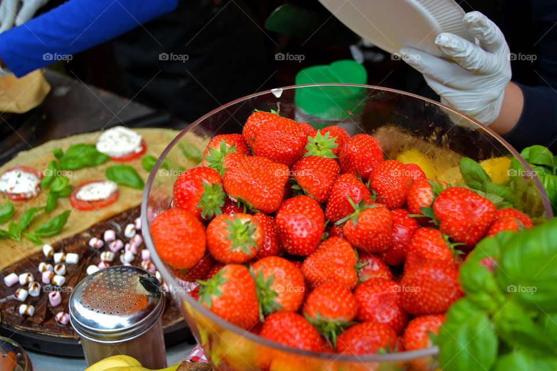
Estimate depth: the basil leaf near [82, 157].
Approximately 78.2 cm.
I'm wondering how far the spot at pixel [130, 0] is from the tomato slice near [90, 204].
Approximately 29.8 cm.
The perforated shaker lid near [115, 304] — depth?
Approximately 47.6 cm.
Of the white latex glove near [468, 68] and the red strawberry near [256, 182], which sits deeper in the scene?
The white latex glove.
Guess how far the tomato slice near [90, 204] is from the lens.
Approximately 72.8 cm.
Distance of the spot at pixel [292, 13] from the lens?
Approximately 82.1 cm.
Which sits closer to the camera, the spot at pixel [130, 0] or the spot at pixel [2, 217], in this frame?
The spot at pixel [2, 217].
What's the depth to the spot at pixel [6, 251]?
Approximately 67.3 cm.
